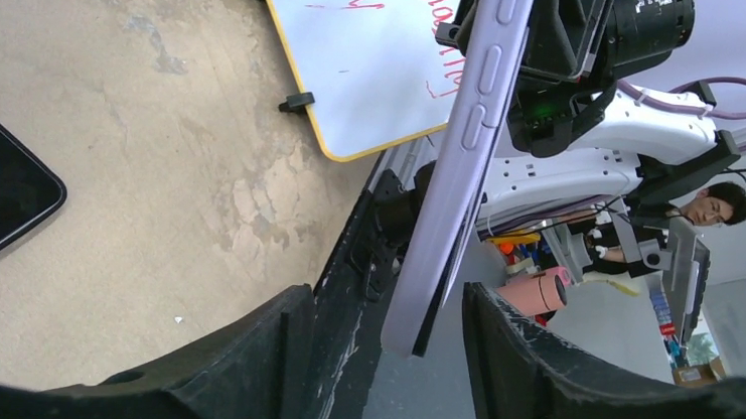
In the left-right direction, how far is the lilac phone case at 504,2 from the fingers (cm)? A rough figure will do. It comes to 3 centimeters right.
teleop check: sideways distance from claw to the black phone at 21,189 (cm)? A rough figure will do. For the black phone at 21,189: 23 centimeters left.
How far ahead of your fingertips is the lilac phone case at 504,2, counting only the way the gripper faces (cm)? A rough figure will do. Roughly 3 centimeters.
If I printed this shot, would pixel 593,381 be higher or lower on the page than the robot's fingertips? Pixel 593,381 is lower in the shot.
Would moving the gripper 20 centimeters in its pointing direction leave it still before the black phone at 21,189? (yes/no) No
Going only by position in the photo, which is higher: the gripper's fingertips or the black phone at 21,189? The black phone at 21,189 is higher in the photo.
